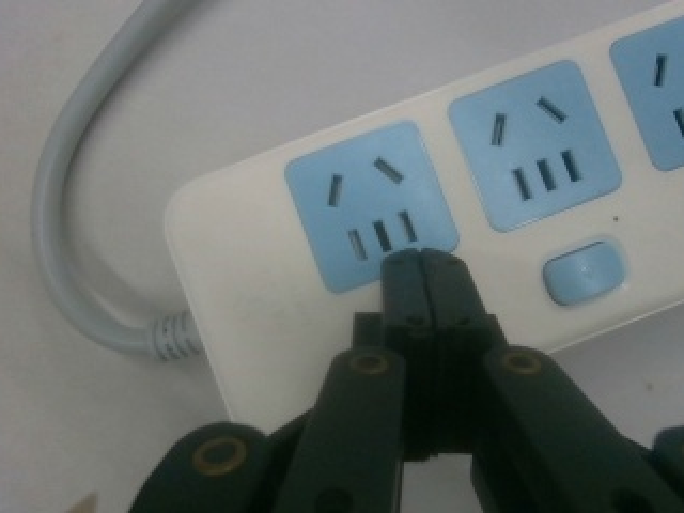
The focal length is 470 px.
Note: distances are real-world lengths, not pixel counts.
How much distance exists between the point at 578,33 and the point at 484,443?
13.1cm

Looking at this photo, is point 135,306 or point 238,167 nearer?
point 238,167

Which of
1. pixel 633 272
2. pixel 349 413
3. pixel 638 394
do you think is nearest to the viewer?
pixel 349 413

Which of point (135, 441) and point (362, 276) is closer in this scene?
point (362, 276)

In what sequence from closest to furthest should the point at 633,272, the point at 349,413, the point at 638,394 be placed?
the point at 349,413
the point at 633,272
the point at 638,394

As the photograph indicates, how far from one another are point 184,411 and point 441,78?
12.9cm

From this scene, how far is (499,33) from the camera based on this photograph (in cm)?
14.1

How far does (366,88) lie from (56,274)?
0.346 feet

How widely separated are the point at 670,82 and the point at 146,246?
0.15 meters

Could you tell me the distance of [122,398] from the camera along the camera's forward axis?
14.7cm

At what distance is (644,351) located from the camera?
5.26 inches

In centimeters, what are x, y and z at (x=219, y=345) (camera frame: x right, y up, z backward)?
(-2.9, -2.1, -11.4)

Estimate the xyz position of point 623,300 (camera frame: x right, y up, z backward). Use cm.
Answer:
(6.7, -1.1, -10.6)

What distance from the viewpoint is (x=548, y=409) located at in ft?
0.19

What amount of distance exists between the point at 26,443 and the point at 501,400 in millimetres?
150

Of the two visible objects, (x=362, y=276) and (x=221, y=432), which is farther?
(x=362, y=276)

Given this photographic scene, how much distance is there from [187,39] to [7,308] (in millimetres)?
100

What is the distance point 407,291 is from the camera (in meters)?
0.08

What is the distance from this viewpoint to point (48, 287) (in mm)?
137

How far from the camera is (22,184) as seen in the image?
0.15 m

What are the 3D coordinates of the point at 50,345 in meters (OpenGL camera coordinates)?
(-0.089, -0.027, -0.149)

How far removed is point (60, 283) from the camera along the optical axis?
137 mm

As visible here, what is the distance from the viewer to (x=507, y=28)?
0.14 m
